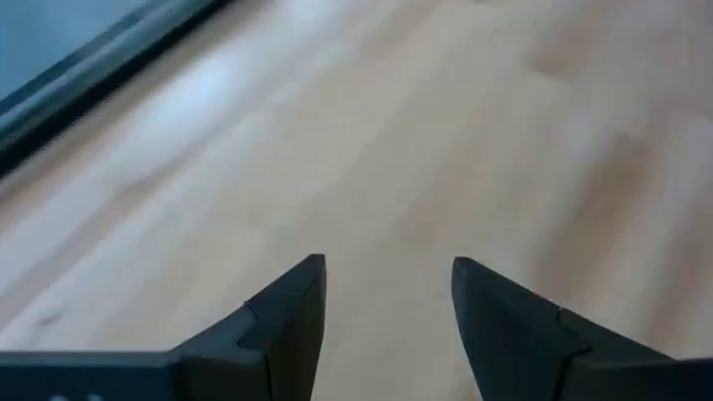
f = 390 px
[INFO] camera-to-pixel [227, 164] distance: 28 cm
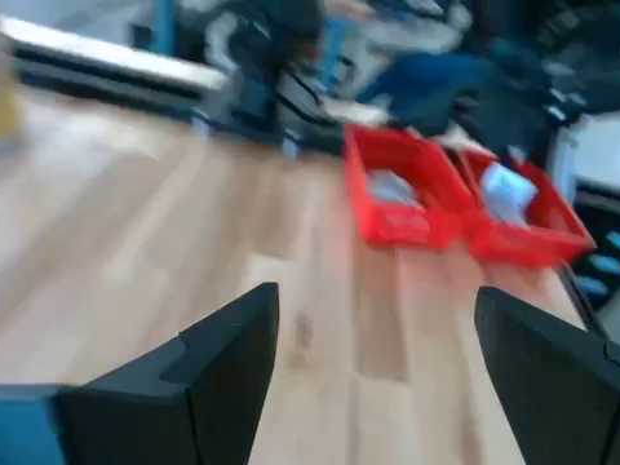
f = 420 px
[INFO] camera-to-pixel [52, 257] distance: 32 cm
